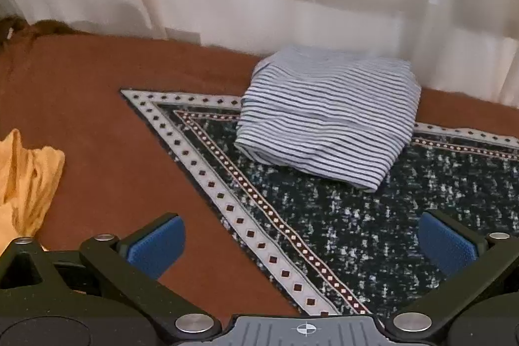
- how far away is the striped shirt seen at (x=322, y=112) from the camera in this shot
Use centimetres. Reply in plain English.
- The striped shirt seen at (x=322, y=112) appears at a camera distance of 46.4cm.
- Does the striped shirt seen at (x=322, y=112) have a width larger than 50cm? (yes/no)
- No.
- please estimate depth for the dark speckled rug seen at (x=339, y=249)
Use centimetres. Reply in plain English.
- From the viewpoint of this photo, the dark speckled rug seen at (x=339, y=249) is 38.2cm away.
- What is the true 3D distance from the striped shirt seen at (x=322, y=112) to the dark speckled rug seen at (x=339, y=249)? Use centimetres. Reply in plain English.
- Measured point to point, the striped shirt seen at (x=322, y=112) and the dark speckled rug seen at (x=339, y=249) are 17.0cm apart.
